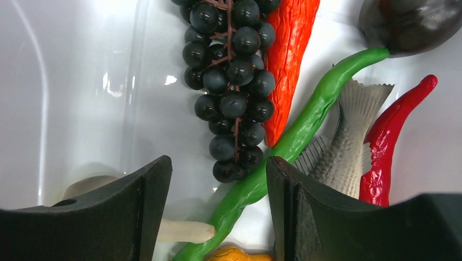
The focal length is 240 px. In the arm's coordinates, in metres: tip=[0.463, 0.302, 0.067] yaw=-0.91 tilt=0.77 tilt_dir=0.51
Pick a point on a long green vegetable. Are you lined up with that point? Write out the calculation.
Long green vegetable: at (249, 190)
Where the gripper would land if it went straight down: (216, 155)
Offset right in the picture ~ 0.027 m
Offset up in the picture ~ -0.031 m
Picture right, in the arm's axes = (cos(yaw), sin(yaw)) = (cos(-0.91), sin(-0.91)) = (0.614, -0.790)
Picture up, in the arm's axes = (-sin(yaw), cos(yaw)) = (0.790, 0.614)
Move = offset right * picture right + offset up * picture up = 0.027 * (0.614, -0.790) + (-0.031) * (0.790, 0.614) = (-0.008, -0.040) m
New position = tip + move = (0.463, 0.302) + (-0.008, -0.040) = (0.455, 0.262) m
Length of the move = sqrt((-0.008)**2 + (-0.040)**2) = 0.041 m
Lined up (within 0.02 m)? 0.041 >= 0.02, so no
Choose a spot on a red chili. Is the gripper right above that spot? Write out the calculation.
Red chili: at (385, 130)
Where the gripper would land if it went straight down: (216, 155)
Offset right in the picture ~ 0.141 m
Offset up in the picture ~ 0.015 m
Picture right, in the arm's axes = (cos(yaw), sin(yaw)) = (cos(-0.91), sin(-0.91)) = (0.614, -0.790)
Picture up, in the arm's axes = (-sin(yaw), cos(yaw)) = (0.790, 0.614)
Move = offset right * picture right + offset up * picture up = 0.141 * (0.614, -0.790) + 0.015 * (0.790, 0.614) = (0.098, -0.102) m
New position = tip + move = (0.463, 0.302) + (0.098, -0.102) = (0.561, 0.200) m
Length of the move = sqrt(0.098**2 + (-0.102)**2) = 0.141 m
Lined up (within 0.02 m)? 0.141 >= 0.02, so no
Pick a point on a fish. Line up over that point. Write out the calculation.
Fish: at (334, 160)
Where the gripper would land if it went straight down: (216, 155)
Offset right in the picture ~ 0.096 m
Offset up in the picture ~ -0.010 m
Picture right, in the arm's axes = (cos(yaw), sin(yaw)) = (cos(-0.91), sin(-0.91)) = (0.614, -0.790)
Picture up, in the arm's axes = (-sin(yaw), cos(yaw)) = (0.790, 0.614)
Move = offset right * picture right + offset up * picture up = 0.096 * (0.614, -0.790) + (-0.010) * (0.790, 0.614) = (0.051, -0.082) m
New position = tip + move = (0.463, 0.302) + (0.051, -0.082) = (0.514, 0.220) m
Length of the move = sqrt(0.051**2 + (-0.082)**2) = 0.097 m
Lined up to begin with (within 0.02 m)? 0.097 >= 0.02, so no
